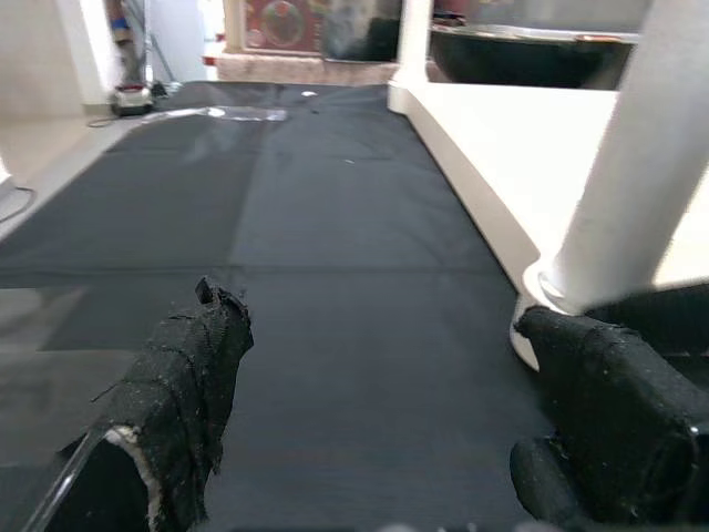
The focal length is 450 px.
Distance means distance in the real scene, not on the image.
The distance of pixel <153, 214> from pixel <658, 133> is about 11.9 inches.
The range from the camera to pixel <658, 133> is 6.0 inches.
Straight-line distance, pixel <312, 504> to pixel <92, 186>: 12.5 inches.
